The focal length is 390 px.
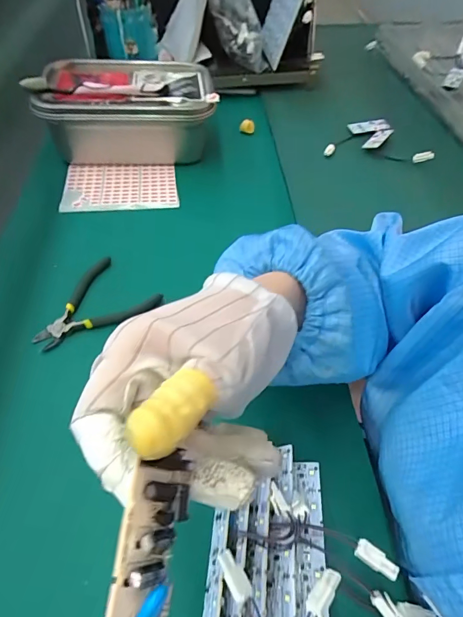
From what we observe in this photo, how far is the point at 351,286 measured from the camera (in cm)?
28.8

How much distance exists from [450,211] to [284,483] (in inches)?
18.96

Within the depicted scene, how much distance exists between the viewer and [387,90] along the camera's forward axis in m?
0.719

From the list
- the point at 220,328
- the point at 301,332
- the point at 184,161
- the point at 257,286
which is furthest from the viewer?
the point at 184,161

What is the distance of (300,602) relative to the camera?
0.253 m

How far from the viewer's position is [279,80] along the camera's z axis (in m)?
0.733

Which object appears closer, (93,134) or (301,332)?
(301,332)

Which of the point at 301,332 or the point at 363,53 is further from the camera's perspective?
the point at 363,53

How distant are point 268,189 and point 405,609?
52.3cm

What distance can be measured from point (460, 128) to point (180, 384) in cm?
68.5

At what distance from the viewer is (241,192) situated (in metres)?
0.594

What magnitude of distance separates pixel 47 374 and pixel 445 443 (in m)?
0.330

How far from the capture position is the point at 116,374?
16.1cm

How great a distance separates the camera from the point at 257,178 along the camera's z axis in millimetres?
617

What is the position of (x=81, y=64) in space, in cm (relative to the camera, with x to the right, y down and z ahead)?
(-22.2, -36.1, 58.1)

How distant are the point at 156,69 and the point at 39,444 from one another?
0.537m

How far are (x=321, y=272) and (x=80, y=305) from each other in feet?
0.911

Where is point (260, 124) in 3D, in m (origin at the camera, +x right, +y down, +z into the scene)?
(0.050, -0.319, 0.682)

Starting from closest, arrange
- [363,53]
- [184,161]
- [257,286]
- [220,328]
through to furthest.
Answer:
[220,328]
[257,286]
[184,161]
[363,53]

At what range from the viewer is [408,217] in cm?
59.5

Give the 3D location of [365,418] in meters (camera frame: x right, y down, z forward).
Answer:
(0.120, 0.099, 0.351)

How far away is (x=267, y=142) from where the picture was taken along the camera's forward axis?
666mm

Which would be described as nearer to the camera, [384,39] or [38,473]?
[38,473]
